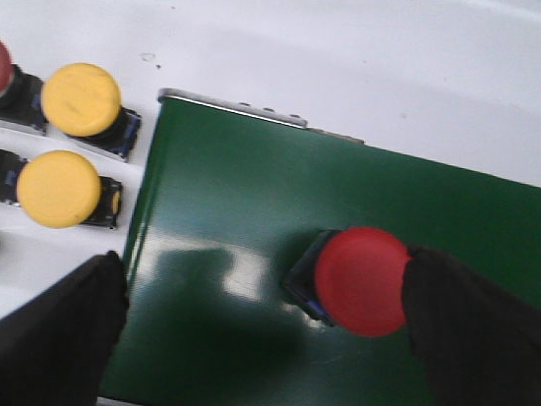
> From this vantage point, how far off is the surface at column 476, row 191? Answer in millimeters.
264mm
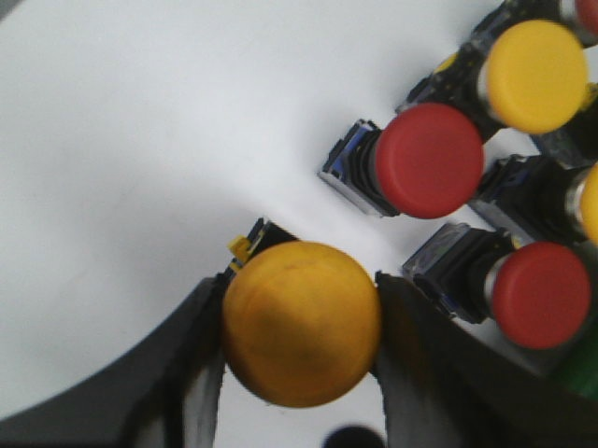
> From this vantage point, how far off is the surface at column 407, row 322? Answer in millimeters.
99mm
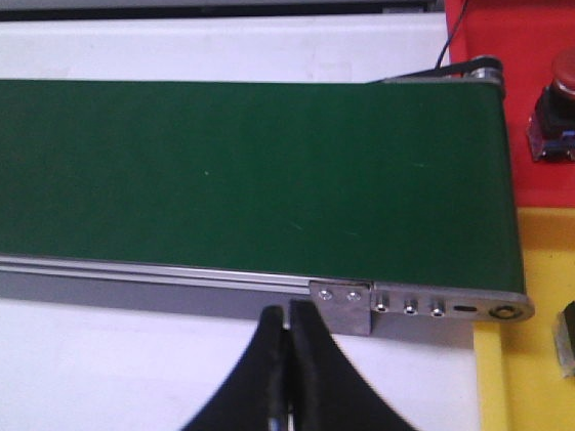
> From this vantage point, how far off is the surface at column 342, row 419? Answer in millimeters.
70mm
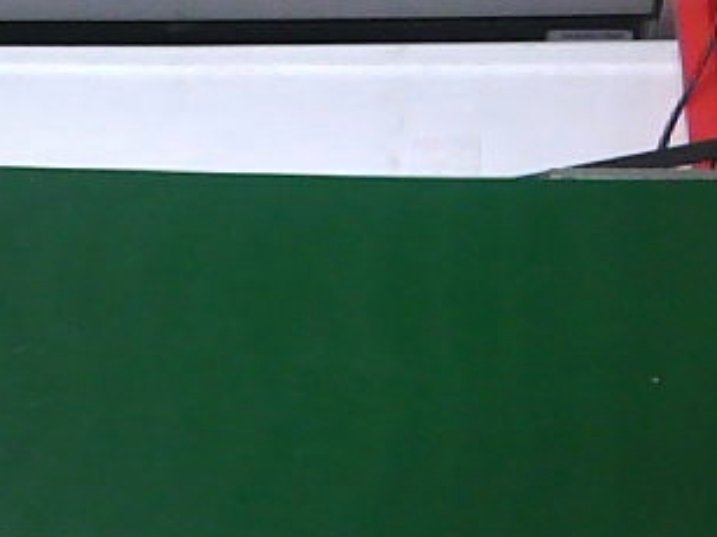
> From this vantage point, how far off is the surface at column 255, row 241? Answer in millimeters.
374mm
